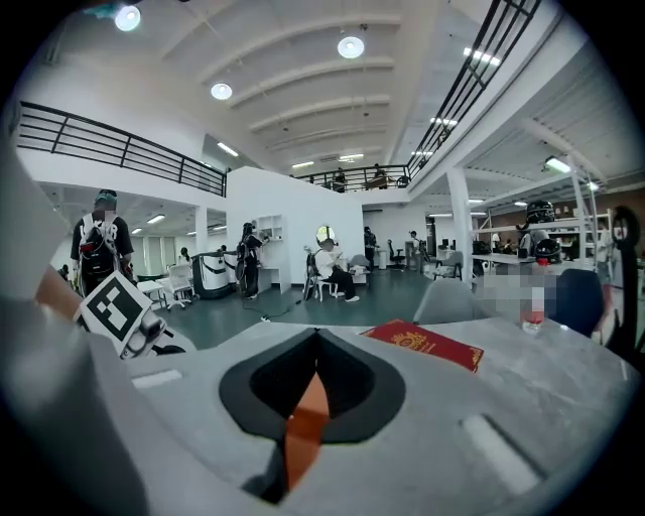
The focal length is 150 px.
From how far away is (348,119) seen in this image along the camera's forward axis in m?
4.898

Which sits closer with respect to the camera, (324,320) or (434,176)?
(324,320)

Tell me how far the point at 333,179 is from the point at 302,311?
15.675ft

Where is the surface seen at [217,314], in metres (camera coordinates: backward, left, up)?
(-2.180, 1.711, -1.030)

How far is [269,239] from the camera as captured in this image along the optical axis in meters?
3.741

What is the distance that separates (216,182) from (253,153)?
2561 mm

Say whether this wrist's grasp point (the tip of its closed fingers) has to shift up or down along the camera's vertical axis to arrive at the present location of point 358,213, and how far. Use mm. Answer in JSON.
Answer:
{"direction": "up", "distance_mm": 1011}

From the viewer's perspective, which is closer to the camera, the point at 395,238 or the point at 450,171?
the point at 450,171

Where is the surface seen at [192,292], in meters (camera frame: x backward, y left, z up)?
(-2.990, 3.033, -0.941)

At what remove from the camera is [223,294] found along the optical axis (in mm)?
3117

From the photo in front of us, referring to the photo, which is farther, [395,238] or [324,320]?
[395,238]

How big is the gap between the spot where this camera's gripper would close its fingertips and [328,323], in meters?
2.038

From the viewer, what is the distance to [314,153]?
7.028 meters

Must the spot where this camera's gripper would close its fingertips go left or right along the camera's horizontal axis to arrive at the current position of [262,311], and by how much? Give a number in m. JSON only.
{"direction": "left", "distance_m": 0.934}

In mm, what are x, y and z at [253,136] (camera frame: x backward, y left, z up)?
(-5272, 2806, 5039)

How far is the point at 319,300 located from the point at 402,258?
403.5 cm

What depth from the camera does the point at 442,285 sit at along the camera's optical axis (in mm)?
727

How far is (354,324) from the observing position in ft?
6.142

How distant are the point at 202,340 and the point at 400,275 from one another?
190.80 inches

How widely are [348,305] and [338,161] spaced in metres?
7.602

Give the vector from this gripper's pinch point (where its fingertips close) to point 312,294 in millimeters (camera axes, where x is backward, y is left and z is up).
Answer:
(-2875, 114, -769)

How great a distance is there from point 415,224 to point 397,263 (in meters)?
1.664

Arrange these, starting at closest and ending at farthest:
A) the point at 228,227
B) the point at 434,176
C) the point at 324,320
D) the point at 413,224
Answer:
1. the point at 324,320
2. the point at 434,176
3. the point at 228,227
4. the point at 413,224

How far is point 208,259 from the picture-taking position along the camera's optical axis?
9.606ft

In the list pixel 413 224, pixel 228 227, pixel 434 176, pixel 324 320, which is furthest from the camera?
pixel 413 224

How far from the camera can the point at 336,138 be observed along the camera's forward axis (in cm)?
597.9

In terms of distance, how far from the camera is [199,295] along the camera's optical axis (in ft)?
9.461
